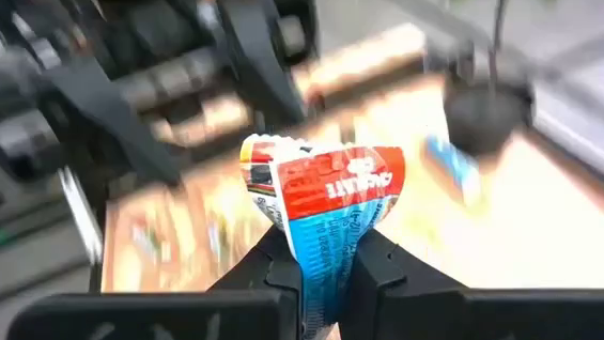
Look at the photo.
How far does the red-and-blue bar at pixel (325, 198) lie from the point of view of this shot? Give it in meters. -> I'd say 0.073 meters.
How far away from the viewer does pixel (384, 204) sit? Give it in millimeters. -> 79 millimeters or so.
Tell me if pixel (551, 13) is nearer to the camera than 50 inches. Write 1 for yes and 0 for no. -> 0
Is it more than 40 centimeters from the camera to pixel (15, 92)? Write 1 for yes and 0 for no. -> 0
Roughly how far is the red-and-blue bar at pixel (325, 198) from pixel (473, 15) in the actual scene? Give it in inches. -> They're about 110.3 inches apart.
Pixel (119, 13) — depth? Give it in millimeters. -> Pixel (119, 13) sits about 180 millimeters away.
